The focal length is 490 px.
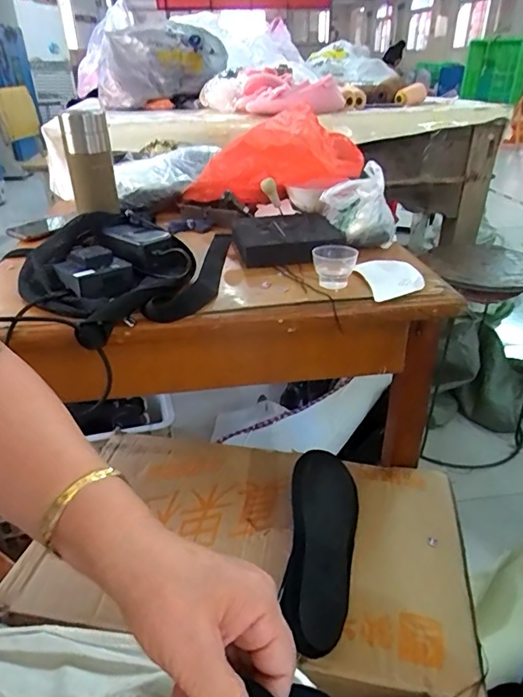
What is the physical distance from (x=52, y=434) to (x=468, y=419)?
116.9 cm

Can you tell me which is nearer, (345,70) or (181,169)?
(181,169)

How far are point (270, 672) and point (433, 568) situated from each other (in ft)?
1.329

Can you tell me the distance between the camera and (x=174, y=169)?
949mm

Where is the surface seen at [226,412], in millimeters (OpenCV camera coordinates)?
(-93, 171, 1293)

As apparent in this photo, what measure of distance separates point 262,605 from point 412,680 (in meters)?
0.357

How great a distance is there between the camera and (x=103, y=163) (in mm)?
767

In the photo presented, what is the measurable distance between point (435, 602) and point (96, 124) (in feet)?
2.598

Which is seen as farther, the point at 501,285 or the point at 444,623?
the point at 501,285

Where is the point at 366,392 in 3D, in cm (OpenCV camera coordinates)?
(24.7, 10.3, 114.1)

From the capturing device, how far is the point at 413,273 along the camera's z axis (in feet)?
2.076

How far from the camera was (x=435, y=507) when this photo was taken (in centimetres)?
67.8

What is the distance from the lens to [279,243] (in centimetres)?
67.5

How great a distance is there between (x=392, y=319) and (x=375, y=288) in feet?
0.146

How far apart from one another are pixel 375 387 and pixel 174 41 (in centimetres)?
101.4

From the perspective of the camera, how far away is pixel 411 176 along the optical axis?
1.148 metres

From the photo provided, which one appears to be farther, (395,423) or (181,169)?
(181,169)

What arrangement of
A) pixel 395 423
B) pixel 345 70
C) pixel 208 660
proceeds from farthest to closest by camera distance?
pixel 345 70 → pixel 395 423 → pixel 208 660

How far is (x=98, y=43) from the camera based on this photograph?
1.559 m

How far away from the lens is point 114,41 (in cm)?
124.4

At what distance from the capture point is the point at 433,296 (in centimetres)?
59.9

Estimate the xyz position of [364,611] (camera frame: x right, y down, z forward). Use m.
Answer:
(0.116, 0.295, 0.545)

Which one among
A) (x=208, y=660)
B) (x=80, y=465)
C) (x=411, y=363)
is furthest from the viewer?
(x=411, y=363)
